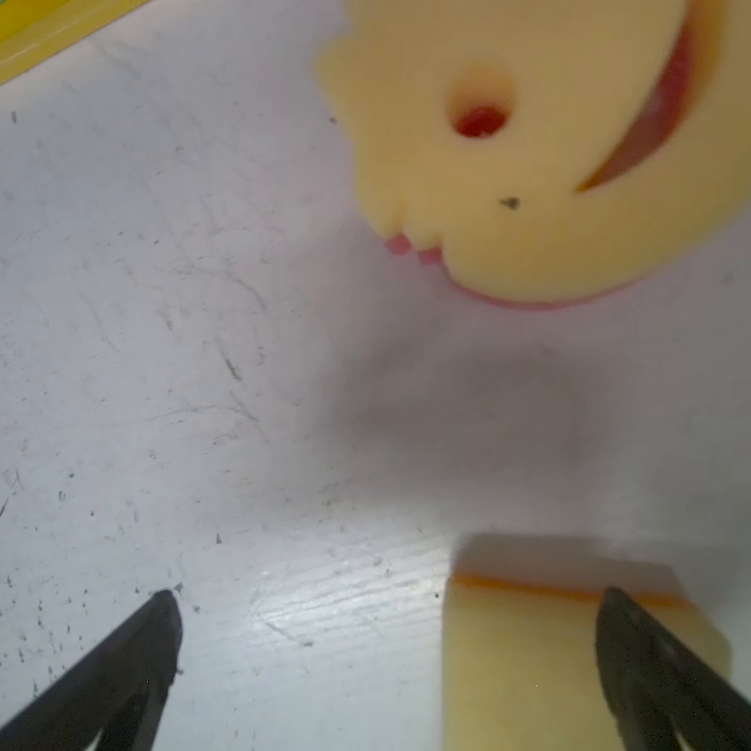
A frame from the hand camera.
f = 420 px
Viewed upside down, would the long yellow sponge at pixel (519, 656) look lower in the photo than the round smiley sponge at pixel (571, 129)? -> No
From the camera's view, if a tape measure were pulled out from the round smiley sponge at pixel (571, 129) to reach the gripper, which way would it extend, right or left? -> Left
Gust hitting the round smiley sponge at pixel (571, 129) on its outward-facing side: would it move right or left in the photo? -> Left
